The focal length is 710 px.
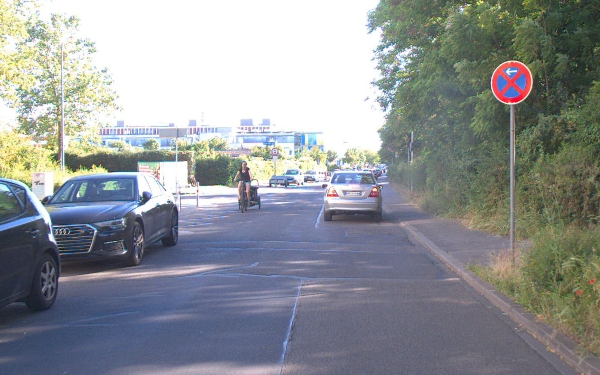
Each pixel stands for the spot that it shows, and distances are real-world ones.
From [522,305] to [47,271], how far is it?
17.3ft

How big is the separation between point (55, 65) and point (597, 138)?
39.1m

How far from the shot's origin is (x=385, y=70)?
95.2ft

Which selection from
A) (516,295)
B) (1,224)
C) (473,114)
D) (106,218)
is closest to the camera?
(1,224)

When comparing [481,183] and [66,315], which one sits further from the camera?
[481,183]

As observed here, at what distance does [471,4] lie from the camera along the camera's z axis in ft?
61.8

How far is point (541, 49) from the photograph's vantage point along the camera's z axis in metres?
17.8

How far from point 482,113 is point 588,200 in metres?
4.49

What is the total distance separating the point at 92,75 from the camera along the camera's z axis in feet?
163

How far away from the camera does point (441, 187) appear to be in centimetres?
2298

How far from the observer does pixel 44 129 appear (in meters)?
46.7

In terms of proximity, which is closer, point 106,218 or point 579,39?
point 106,218

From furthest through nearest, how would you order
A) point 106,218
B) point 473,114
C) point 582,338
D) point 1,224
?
point 473,114, point 106,218, point 1,224, point 582,338

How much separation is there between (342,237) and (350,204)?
384 centimetres

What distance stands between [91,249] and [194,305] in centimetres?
359

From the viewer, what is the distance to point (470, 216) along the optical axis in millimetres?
19493

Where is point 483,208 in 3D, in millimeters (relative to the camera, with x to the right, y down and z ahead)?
(4602, 512, 17736)

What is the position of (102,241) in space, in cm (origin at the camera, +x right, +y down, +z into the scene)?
(-298, 78, 1107)

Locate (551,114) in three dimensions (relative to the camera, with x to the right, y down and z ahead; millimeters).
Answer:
(6137, -1685, 17084)

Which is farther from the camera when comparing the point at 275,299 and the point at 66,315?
the point at 275,299

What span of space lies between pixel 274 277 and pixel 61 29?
4154 cm

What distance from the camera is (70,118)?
47.6 meters

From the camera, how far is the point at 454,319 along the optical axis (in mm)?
7298
